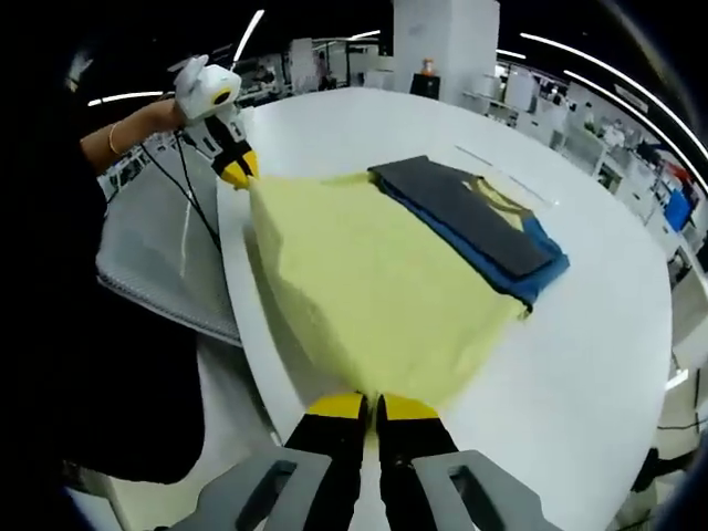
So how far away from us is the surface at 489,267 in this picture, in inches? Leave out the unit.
9.7

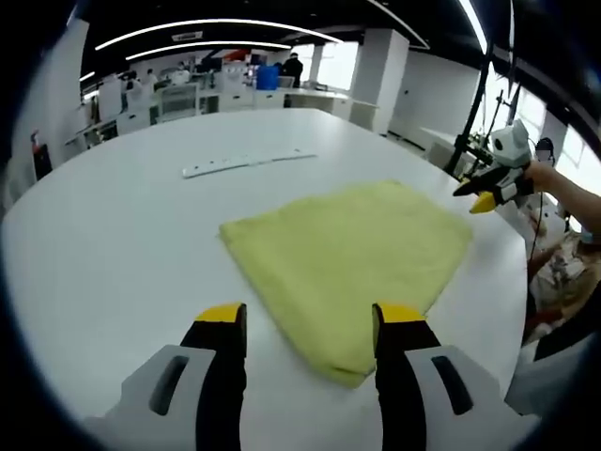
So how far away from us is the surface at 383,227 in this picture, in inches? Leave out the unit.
10.7

